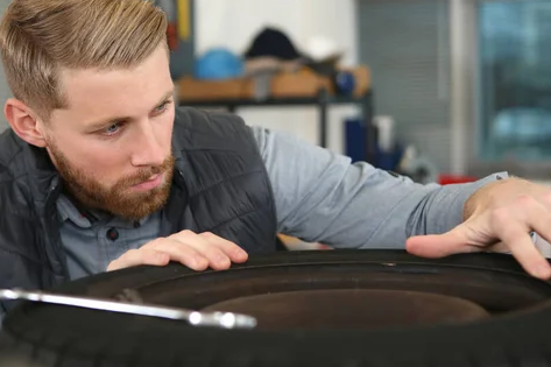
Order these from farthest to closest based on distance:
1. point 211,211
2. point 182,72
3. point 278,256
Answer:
point 182,72
point 211,211
point 278,256

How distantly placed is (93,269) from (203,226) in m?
0.18

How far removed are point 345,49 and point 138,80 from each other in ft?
12.2

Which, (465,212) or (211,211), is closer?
(465,212)

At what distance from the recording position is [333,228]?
1397mm

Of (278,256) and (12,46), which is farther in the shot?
(12,46)

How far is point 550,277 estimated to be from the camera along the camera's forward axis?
30.8 inches

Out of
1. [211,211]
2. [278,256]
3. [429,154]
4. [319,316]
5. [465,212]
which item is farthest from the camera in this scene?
[429,154]

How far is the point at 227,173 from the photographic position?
1360 millimetres

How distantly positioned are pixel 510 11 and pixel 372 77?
0.83m

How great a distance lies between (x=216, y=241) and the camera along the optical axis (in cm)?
90

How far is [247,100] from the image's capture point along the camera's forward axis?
12.5ft

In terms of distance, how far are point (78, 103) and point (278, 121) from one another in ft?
10.8

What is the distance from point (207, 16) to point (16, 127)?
2.90 metres

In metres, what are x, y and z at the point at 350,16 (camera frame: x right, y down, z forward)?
(0.43, -0.96, 4.84)

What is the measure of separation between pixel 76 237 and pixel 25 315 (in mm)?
661

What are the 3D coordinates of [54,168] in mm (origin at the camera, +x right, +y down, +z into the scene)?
(-337, -23, 1281)

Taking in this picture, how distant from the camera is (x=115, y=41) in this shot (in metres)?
1.14

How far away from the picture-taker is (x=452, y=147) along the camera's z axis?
4615 mm

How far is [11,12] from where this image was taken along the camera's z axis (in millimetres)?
1243

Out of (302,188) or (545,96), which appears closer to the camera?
(302,188)

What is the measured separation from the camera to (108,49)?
115 cm

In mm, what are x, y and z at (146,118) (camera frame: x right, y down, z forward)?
(-181, -91, 1174)
